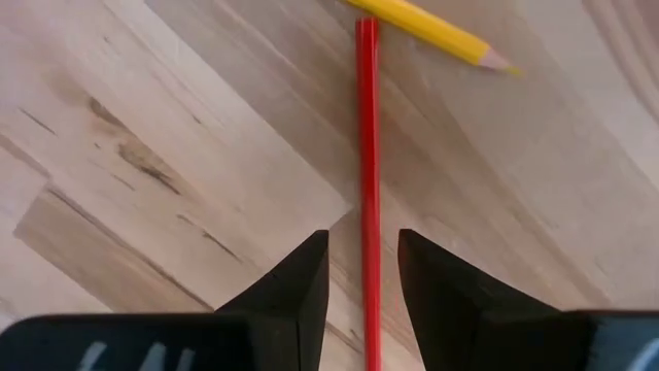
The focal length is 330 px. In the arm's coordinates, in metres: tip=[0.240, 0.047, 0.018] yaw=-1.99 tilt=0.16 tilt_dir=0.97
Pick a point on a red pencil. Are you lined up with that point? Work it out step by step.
Red pencil: at (368, 155)
Spot straight below the gripper: (373, 211)
Gap right in the image ≈ -0.003 m
Gap up in the image ≈ 0.023 m
Image right, in the arm's axes = (cos(yaw), sin(yaw)) = (cos(-1.99), sin(-1.99)) = (-0.407, -0.913)
Image up, in the arm's axes = (-sin(yaw), cos(yaw)) = (0.913, -0.407)
Move = gap right · image right + gap up · image up = -0.003 · (-0.407, -0.913) + 0.023 · (0.913, -0.407) = (0.022, -0.007) m
Target = tip + move = (0.240, 0.047) + (0.022, -0.007) = (0.262, 0.040) m
Distance to move = √(0.022² + (-0.007)²) = 0.023 m
Lined up (within 0.02 m)? 0.023 ≥ 0.02, so no
